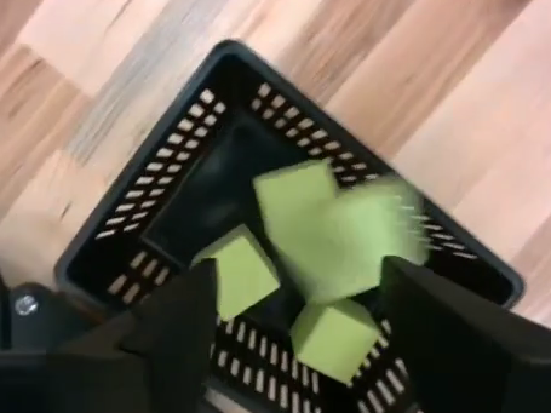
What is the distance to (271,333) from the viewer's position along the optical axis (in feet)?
0.690

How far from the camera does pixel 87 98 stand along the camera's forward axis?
0.186 metres

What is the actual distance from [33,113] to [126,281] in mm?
95

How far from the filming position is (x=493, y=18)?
19.6cm

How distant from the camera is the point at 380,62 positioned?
0.195m

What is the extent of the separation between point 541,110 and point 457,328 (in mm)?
186

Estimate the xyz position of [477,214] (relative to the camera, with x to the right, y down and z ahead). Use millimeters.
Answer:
(109, 5, 214)

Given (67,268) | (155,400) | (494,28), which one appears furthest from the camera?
(494,28)

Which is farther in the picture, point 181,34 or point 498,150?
point 498,150

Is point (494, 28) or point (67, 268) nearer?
point (67, 268)

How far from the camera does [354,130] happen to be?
0.200 metres

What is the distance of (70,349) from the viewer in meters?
0.059

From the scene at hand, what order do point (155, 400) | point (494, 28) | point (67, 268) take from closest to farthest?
point (155, 400) < point (67, 268) < point (494, 28)

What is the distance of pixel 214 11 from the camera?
0.604 feet

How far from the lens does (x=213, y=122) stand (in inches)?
6.91

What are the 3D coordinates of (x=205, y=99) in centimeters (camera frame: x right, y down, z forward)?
(-2.7, -4.1, 15.1)

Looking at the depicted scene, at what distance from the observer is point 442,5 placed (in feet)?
0.634

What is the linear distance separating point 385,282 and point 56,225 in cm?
16.8

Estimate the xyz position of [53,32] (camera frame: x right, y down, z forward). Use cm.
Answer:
(-10.4, -8.2, 17.9)

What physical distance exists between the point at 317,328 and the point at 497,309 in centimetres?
11.7

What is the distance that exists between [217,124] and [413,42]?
105 mm

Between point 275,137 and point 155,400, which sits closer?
point 155,400

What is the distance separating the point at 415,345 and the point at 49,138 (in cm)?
18.5
